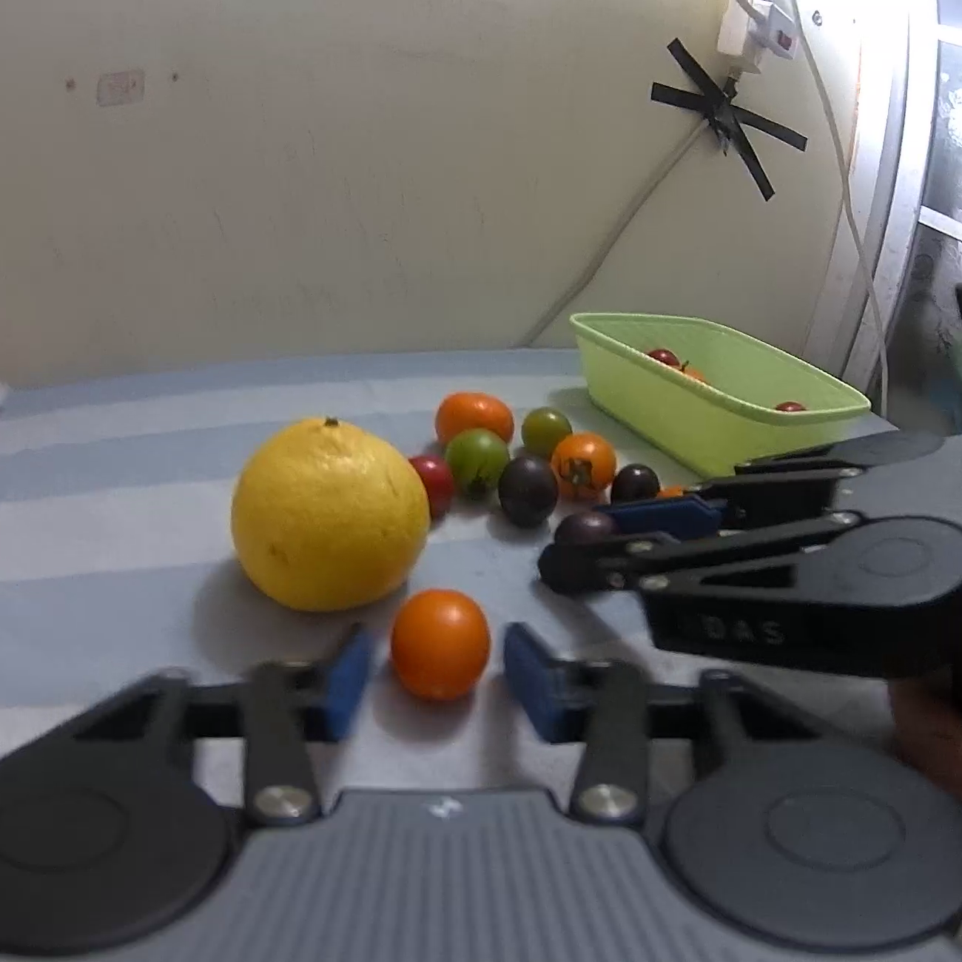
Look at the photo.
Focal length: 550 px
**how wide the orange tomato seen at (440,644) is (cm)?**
2.7 cm

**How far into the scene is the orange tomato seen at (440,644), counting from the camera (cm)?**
13.9 cm

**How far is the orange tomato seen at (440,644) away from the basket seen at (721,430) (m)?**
0.197 m

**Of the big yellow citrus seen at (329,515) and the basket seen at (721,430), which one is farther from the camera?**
the basket

